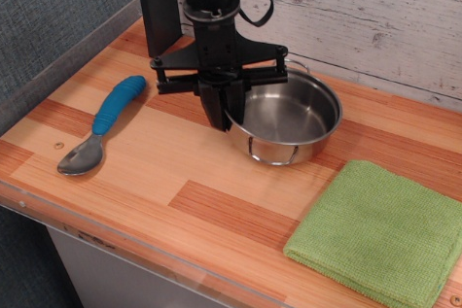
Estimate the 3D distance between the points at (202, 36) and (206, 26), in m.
0.009
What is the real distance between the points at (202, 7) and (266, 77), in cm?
8.1
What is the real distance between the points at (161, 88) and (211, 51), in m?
0.056
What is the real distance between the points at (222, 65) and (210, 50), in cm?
1.5
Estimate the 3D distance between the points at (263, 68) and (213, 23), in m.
0.071
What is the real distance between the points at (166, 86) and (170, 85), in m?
0.004
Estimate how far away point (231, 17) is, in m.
0.405
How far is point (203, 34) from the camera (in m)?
0.417
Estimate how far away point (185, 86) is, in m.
0.459
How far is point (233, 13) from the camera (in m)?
0.404
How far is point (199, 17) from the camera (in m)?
0.401
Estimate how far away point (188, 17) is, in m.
0.407
